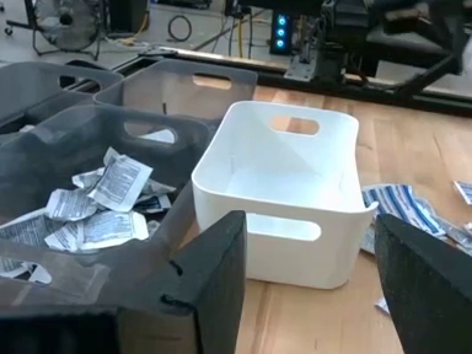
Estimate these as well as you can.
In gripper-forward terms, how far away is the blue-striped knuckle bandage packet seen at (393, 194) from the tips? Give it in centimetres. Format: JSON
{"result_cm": 29.1}

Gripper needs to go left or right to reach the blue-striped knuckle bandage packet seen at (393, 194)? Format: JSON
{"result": "right"}

